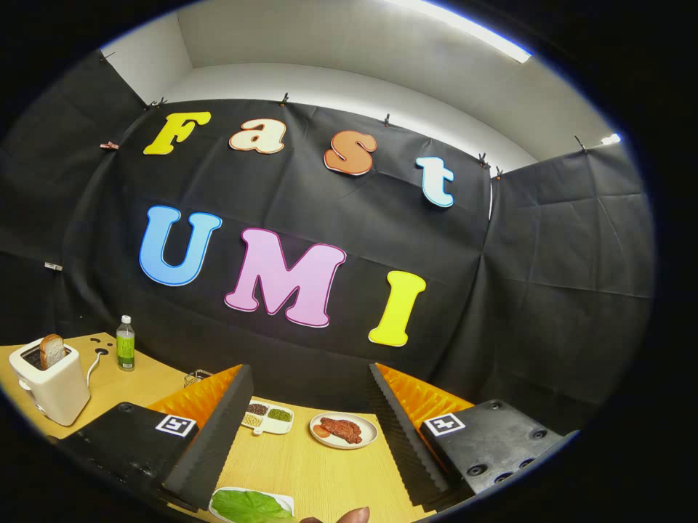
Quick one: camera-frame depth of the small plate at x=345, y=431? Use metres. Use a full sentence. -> The distance between the lens and the small plate at x=345, y=431 is 0.481 metres.
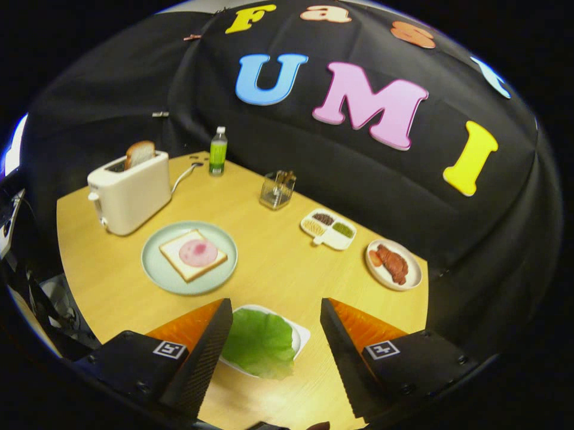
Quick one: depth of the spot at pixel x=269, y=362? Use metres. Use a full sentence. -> The distance between the lens and the spot at pixel x=269, y=362 is 0.205 metres.
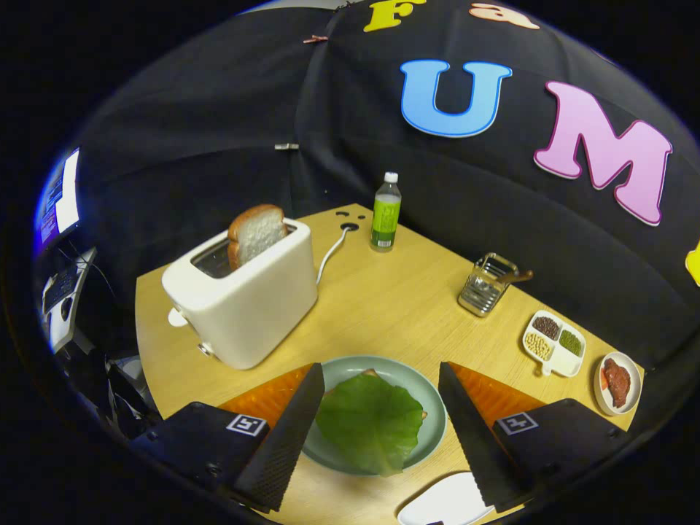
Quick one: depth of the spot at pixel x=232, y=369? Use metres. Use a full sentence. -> The distance between the lens and the spot at pixel x=232, y=369 is 0.296 metres.
